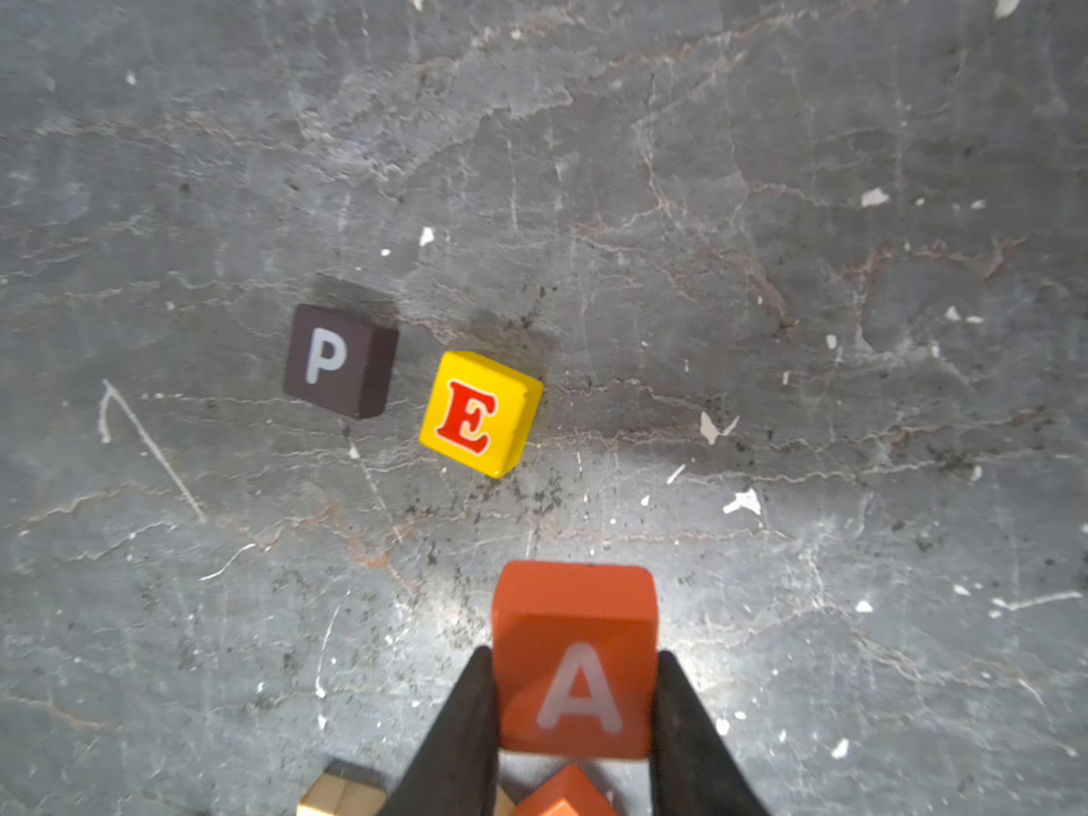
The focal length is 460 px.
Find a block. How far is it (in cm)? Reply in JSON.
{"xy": [575, 616], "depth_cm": 7.9}
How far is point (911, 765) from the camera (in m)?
0.14
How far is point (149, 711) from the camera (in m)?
0.20
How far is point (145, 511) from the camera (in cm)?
19.0
